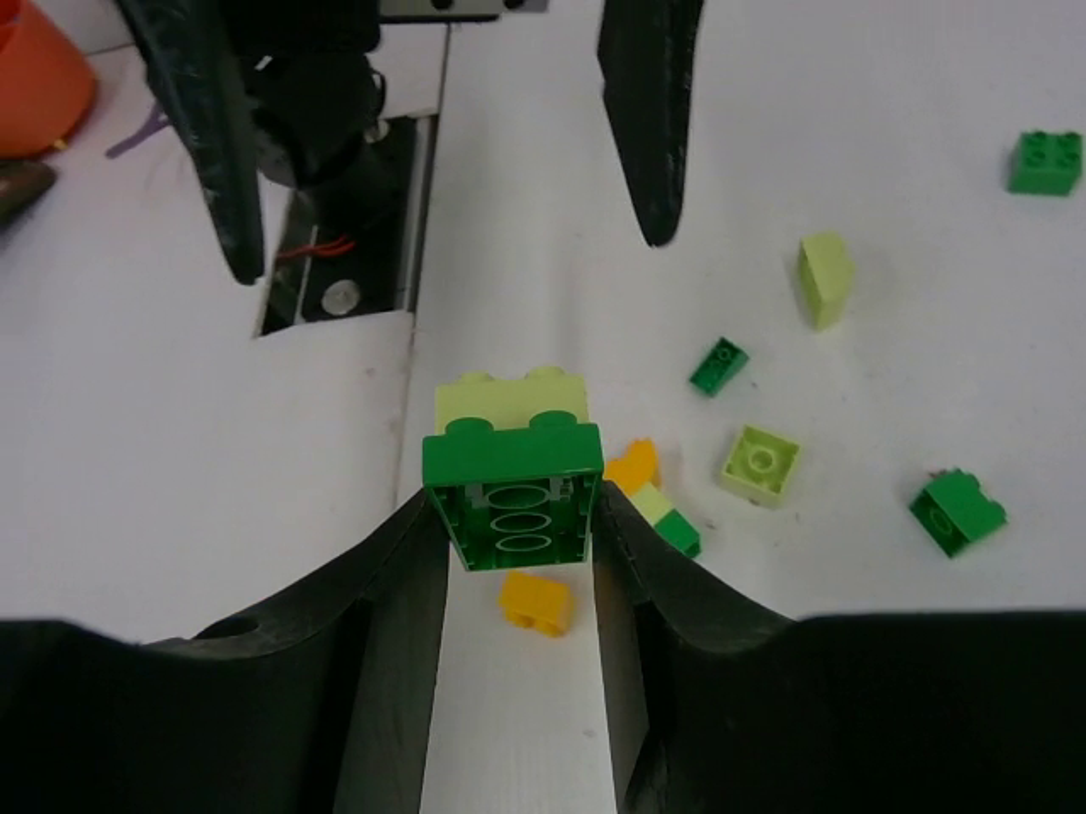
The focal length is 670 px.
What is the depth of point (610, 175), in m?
0.487
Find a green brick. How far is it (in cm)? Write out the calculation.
Location: (511, 484)
Edge pixels: (430, 498), (599, 484)
Size in the image = √((599 - 430)² + (498 - 484)²) = 170 px
Actual size ≈ 3.1 cm
Distance = focal length × actual size / size in the image = 670 × 3.1 / 170 = 12.2 cm
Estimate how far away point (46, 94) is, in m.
0.619
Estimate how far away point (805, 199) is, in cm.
43.7
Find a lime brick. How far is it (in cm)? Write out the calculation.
Location: (509, 402)
Edge pixels: (434, 404), (585, 393)
Size in the image = √((585 - 434)² + (404 - 393)²) = 151 px
Actual size ≈ 3.2 cm
Distance = focal length × actual size / size in the image = 670 × 3.2 / 151 = 14.2 cm
